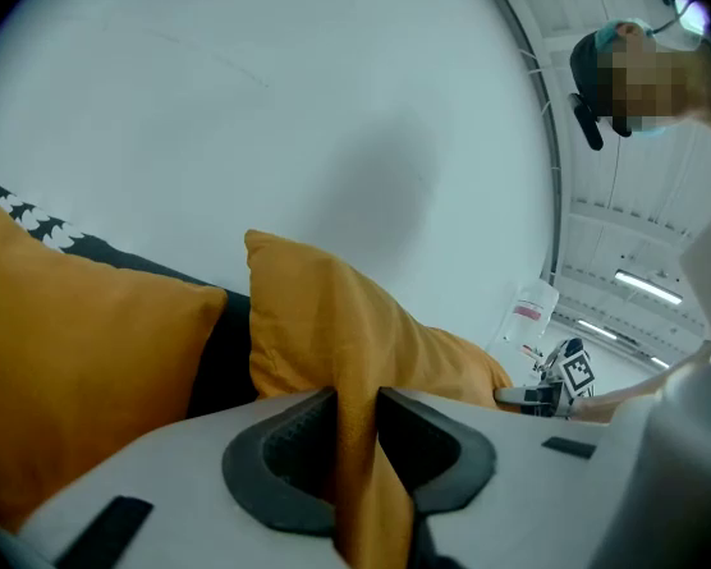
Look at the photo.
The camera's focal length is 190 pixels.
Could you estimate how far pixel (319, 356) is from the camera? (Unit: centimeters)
11
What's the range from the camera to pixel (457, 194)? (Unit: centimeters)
47
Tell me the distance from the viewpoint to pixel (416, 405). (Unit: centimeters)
8
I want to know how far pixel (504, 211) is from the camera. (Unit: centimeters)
69
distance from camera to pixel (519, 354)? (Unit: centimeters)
91
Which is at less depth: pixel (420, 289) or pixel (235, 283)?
pixel (235, 283)
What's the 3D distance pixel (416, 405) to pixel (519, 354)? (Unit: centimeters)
132
